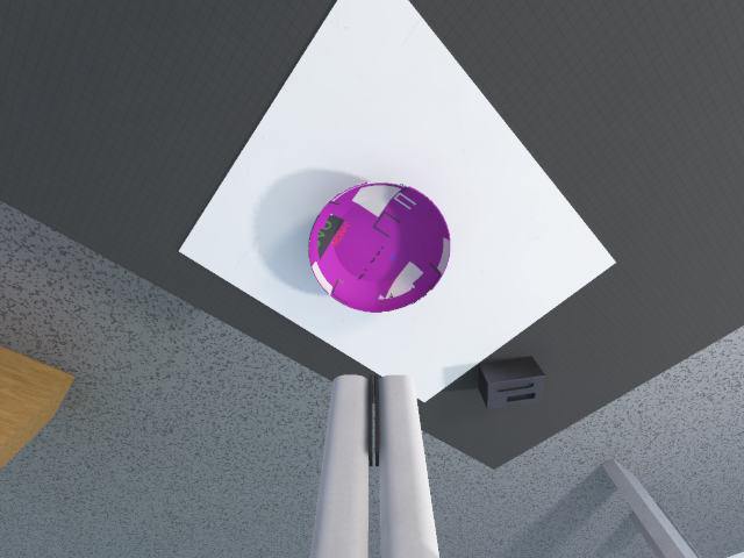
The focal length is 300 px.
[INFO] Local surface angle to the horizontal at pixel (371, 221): 0 degrees
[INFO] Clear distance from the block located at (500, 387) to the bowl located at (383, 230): 16.4 centimeters
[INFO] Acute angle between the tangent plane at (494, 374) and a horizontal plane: 90 degrees
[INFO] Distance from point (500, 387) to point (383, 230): 26.2 centimeters
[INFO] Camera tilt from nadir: 29 degrees
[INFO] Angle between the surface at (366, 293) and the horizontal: 43 degrees
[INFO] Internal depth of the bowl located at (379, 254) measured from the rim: 2.8 centimeters
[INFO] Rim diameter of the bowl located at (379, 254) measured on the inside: 13.4 centimeters
